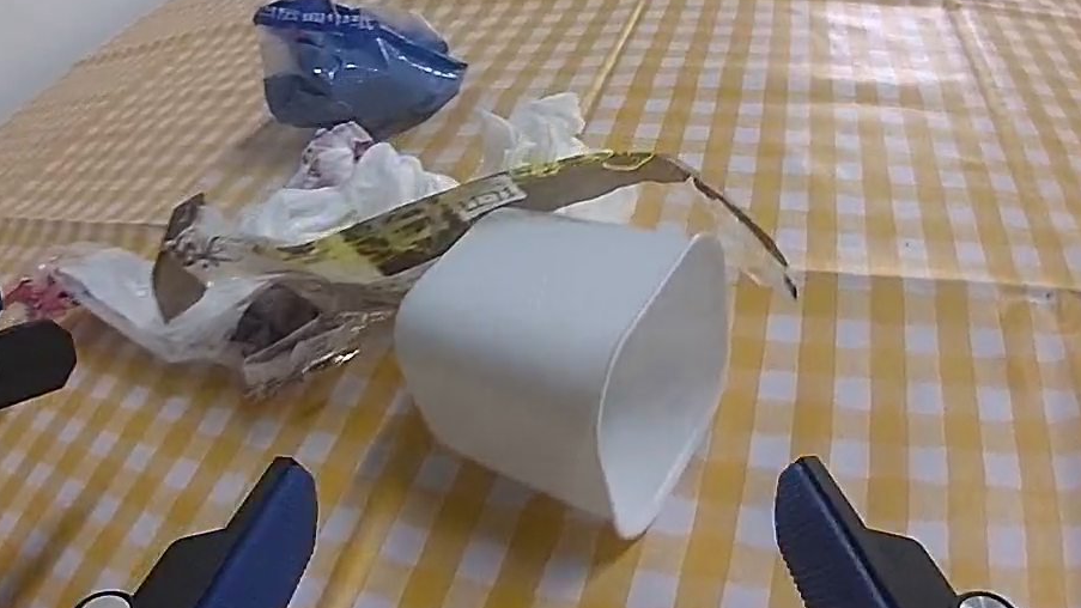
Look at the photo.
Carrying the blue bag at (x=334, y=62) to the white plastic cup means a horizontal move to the right in the frame.
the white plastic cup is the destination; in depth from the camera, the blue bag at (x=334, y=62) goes closer
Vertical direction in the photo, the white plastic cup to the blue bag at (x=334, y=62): up.
